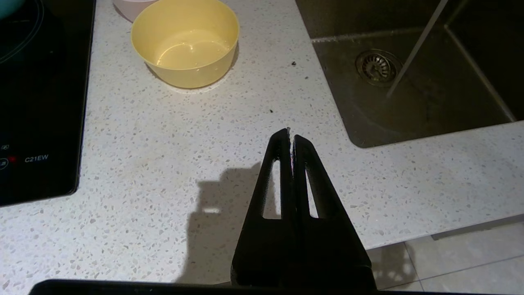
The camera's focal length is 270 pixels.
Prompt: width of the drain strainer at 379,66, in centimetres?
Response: 9.9 centimetres

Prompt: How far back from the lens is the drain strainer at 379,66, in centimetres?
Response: 64.3 centimetres

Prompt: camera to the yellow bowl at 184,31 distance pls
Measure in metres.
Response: 0.338 metres

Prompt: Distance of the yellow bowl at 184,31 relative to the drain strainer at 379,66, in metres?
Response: 0.486 metres

